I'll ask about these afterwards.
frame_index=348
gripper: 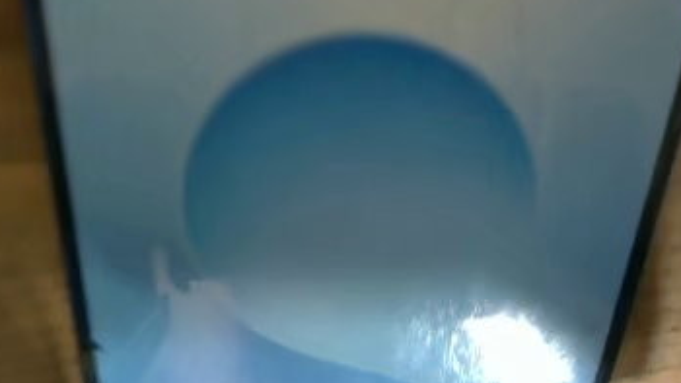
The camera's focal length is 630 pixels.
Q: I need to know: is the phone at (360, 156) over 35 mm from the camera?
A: Yes
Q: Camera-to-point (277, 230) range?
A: ~85 mm
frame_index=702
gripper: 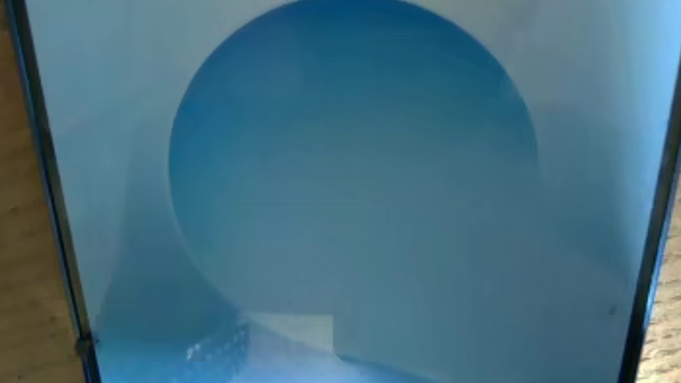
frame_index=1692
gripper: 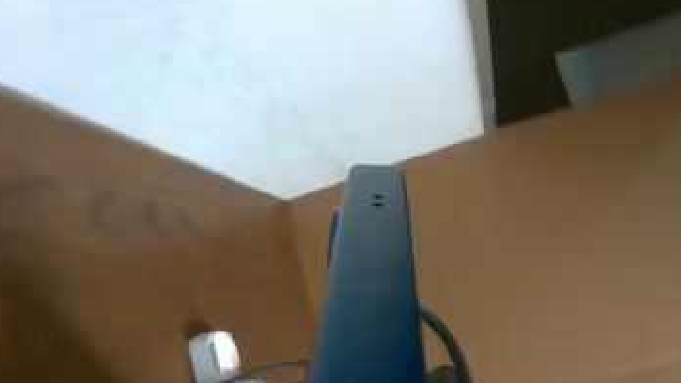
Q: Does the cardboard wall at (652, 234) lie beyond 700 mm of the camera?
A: Yes
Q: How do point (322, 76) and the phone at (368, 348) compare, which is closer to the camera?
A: The phone at (368, 348)
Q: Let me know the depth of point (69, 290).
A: ~493 mm
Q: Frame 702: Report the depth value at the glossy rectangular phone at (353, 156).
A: ~80 mm
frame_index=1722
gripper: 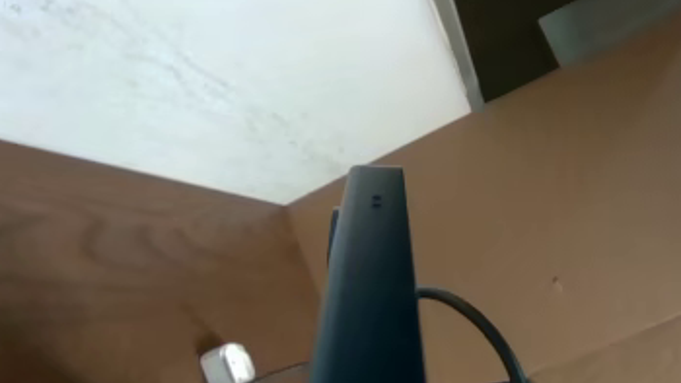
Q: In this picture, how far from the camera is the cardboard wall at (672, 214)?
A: ~886 mm
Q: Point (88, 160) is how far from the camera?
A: ~620 mm
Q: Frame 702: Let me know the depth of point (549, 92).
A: ~77 mm
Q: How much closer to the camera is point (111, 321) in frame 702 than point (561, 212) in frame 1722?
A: 853 mm
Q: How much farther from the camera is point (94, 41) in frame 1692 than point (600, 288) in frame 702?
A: 383 mm
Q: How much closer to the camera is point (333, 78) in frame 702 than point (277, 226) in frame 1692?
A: 946 mm
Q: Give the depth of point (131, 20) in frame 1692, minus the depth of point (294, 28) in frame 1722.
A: -89 mm
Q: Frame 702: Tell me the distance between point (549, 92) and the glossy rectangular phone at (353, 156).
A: ~25 mm
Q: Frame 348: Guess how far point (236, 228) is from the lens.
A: ~86 mm
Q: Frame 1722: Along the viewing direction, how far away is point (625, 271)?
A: ~901 mm
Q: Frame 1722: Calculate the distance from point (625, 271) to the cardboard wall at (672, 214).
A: ~104 mm
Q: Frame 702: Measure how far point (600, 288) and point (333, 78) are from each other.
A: ~46 mm
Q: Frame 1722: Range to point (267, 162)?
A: ~848 mm
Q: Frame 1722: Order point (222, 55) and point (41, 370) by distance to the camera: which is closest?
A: Point (41, 370)
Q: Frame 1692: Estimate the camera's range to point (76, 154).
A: ~560 mm
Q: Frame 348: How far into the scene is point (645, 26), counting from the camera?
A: ~77 mm
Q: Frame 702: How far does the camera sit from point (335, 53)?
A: ~76 mm
